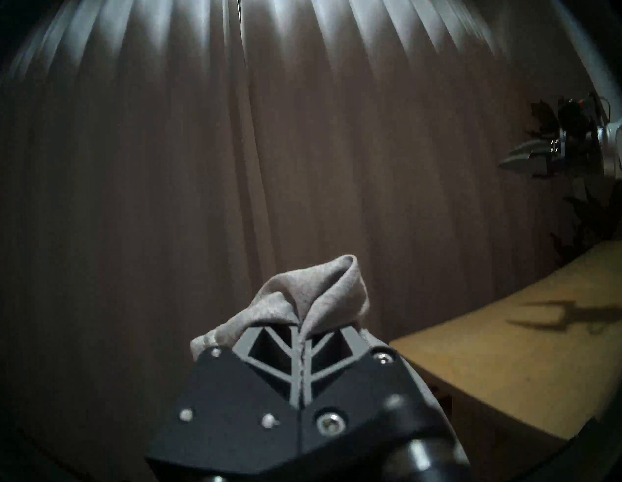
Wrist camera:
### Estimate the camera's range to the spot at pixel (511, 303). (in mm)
Roughly 458 millimetres.

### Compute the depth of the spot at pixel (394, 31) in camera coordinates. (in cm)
It's roughly 114.2 centimetres from the lens.

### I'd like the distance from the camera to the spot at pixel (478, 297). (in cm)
It's roughly 109.2 centimetres from the lens.

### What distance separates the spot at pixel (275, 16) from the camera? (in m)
It's roughly 1.022 metres from the lens.

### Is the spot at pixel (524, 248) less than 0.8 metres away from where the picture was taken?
No

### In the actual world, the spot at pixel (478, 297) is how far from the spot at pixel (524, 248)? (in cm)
44.0 centimetres

